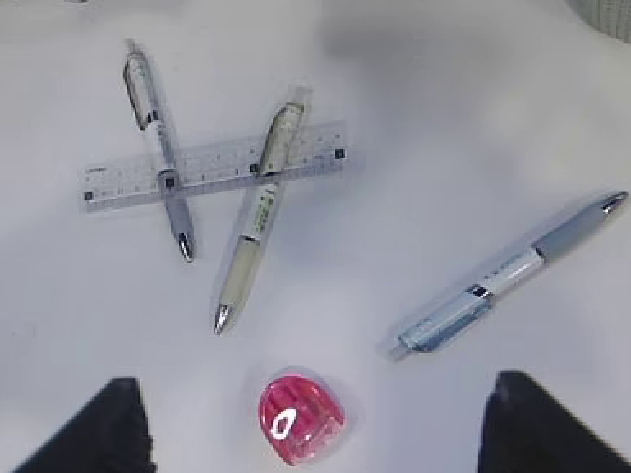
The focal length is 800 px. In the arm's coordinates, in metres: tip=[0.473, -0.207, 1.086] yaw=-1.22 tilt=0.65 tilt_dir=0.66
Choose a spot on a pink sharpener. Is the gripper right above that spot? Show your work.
Pink sharpener: at (301, 416)
Where the gripper would land: (429, 385)
Offset right in the image ≈ -0.064 m
Offset up in the image ≈ -0.014 m
Image right, in the arm's axes = (cos(yaw), sin(yaw)) = (cos(-1.22), sin(-1.22)) = (0.344, -0.939)
Image up, in the arm's axes = (-sin(yaw), cos(yaw)) = (0.939, 0.344)
Move = offset right × image right + offset up × image up = -0.064 × (0.344, -0.939) + (-0.014) × (0.939, 0.344) = (-0.035, 0.055) m
Goal = tip + move = (0.473, -0.207) + (-0.035, 0.055) = (0.438, -0.152) m
Distance to move = √((-0.035)² + 0.055²) = 0.065 m
Lined up (within 0.02 m)? 0.065 ≥ 0.02, so no
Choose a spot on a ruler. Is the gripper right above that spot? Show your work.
Ruler: at (227, 165)
Where the gripper would land: (429, 385)
Offset right in the image ≈ -0.111 m
Offset up in the image ≈ 0.126 m
Image right, in the arm's axes = (cos(yaw), sin(yaw)) = (cos(-1.22), sin(-1.22)) = (0.344, -0.939)
Image up, in the arm's axes = (-sin(yaw), cos(yaw)) = (0.939, 0.344)
Move = offset right × image right + offset up × image up = -0.111 × (0.344, -0.939) + 0.126 × (0.939, 0.344) = (0.080, 0.148) m
Goal = tip + move = (0.473, -0.207) + (0.080, 0.148) = (0.553, -0.059) m
Distance to move = √(0.080² + 0.148²) = 0.168 m
Lined up (within 0.02 m)? 0.168 ≥ 0.02, so no
